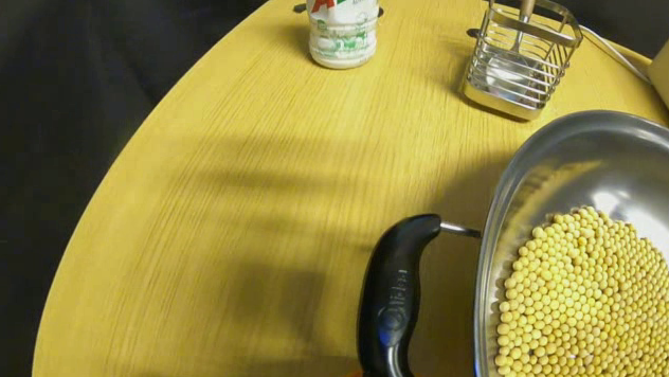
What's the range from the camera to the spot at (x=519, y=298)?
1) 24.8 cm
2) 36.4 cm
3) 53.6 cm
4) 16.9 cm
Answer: 4
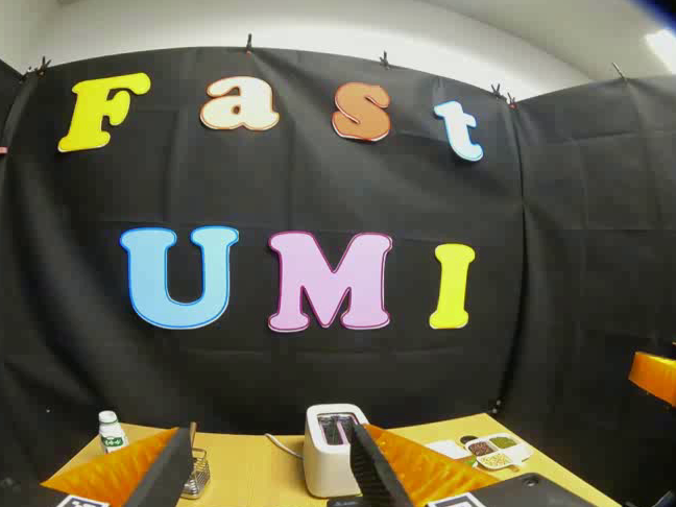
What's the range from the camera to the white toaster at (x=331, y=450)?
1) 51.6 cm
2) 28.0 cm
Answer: 1
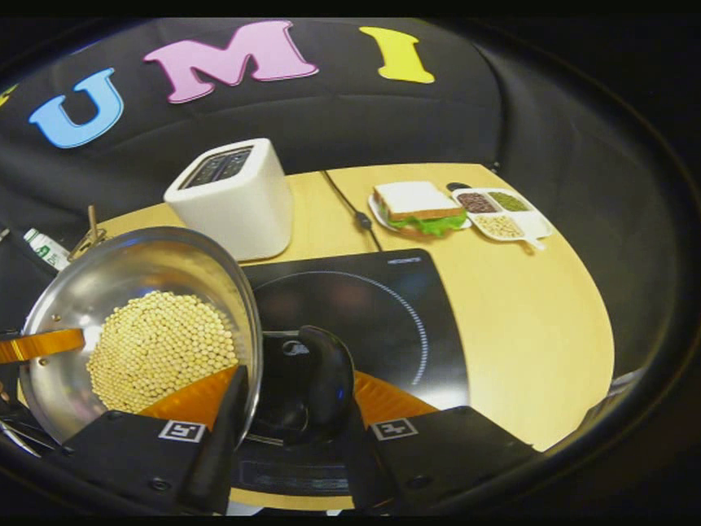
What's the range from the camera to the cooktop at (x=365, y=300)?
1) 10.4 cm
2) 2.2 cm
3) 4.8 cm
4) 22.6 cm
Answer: 4
